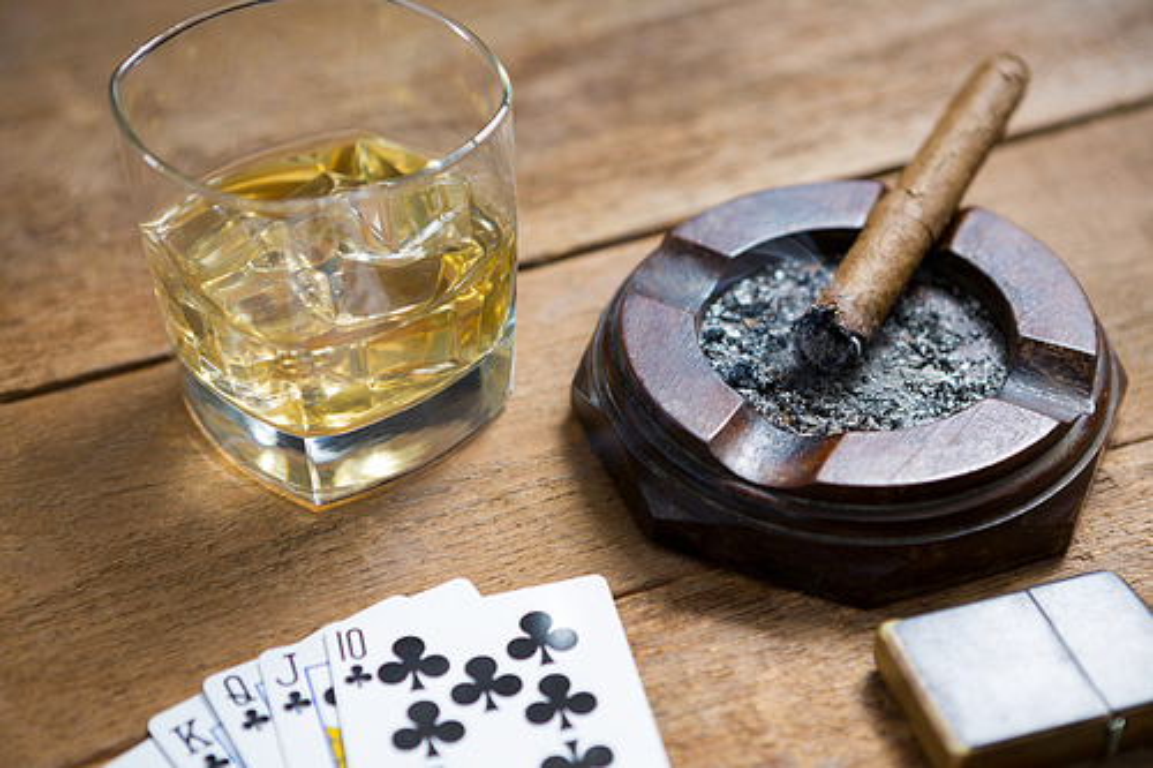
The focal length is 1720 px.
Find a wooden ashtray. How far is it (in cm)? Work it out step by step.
Pixel: (849, 478)
Opposite edges: (573, 395), (1103, 437)
Size in the image = √((1103 − 573)² + (437 − 395)²) = 532 px
Physical size ≈ 12.7 cm
Depth = focal length × physical size ÷ size in the image = 1720 × 12.7 ÷ 532 = 41.1 cm
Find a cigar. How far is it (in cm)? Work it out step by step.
Pixel: (902, 227)
Opposite edges: (794, 384), (1018, 58)
Size in the image = √((1018 − 794)² + (384 − 58)²) = 396 px
Physical size ≈ 10.2 cm
Depth = focal length × physical size ÷ size in the image = 1720 × 10.2 ÷ 396 = 44.3 cm
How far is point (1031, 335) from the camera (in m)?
0.427
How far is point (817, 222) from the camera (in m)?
0.463
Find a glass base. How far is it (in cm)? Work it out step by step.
Pixel: (360, 443)
Opposite edges: (227, 453), (499, 411)
Size in the image = √((499 − 227)² + (453 − 411)²) = 275 px
Physical size ≈ 7.0 cm
Depth = focal length × physical size ÷ size in the image = 1720 × 7.0 ÷ 275 = 43.8 cm
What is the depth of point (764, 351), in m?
0.434
